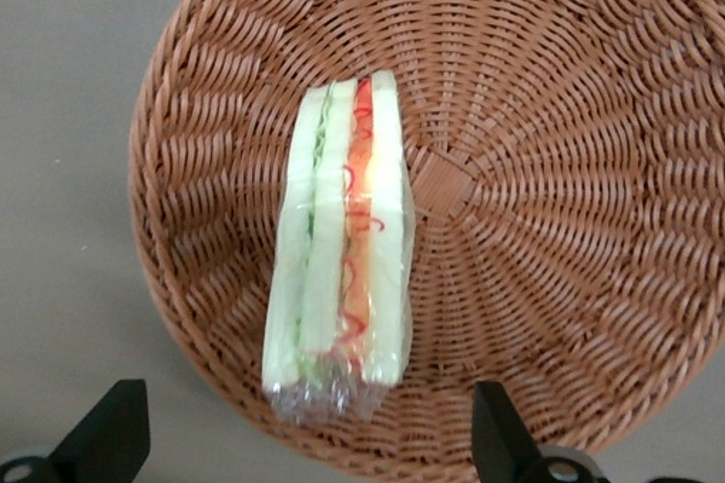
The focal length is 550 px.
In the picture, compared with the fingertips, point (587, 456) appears lower.
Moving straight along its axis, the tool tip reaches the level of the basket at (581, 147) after 5.1 in.
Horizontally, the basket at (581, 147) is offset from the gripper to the right.
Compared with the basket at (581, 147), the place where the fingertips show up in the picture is lower.
